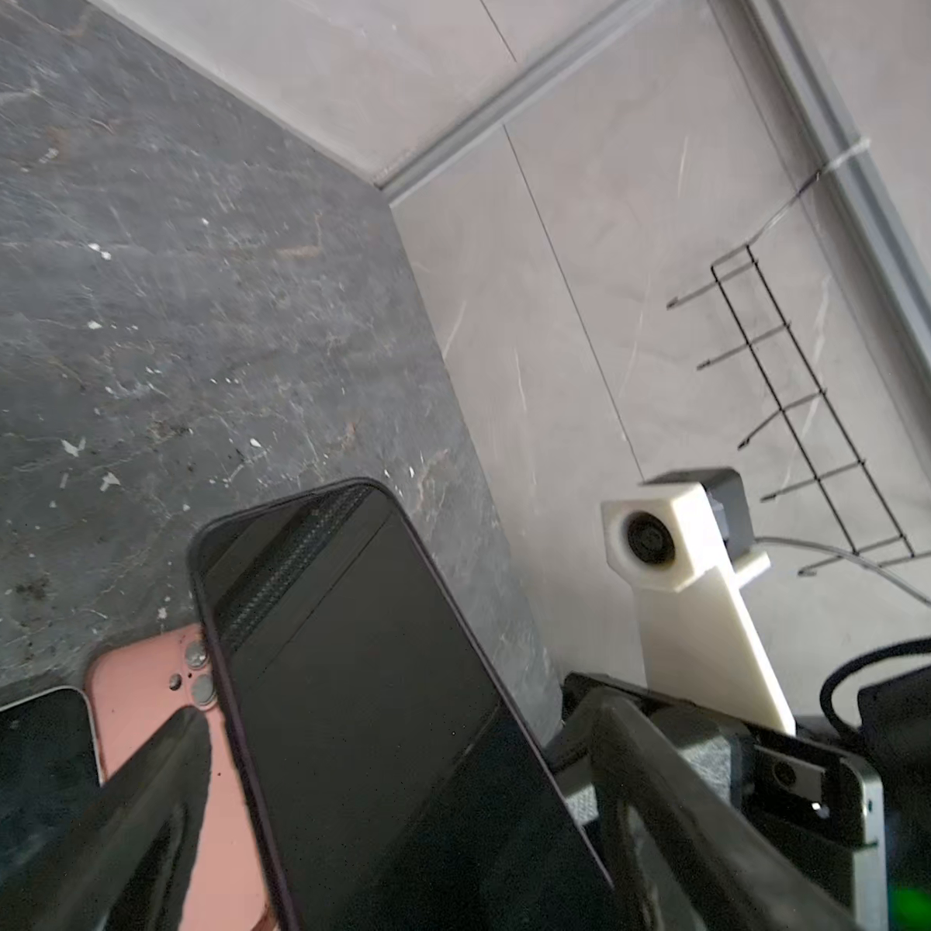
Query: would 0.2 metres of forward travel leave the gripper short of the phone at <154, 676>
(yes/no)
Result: no
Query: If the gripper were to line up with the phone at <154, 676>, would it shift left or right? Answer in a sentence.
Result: Measured against the claw, the phone at <154, 676> lies left.
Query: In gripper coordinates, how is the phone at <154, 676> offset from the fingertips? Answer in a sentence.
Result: In the gripper frame, the offset from the fingertips to the phone at <154, 676> is 0.124 metres to the left, 0.125 metres down and 0.121 metres forward.
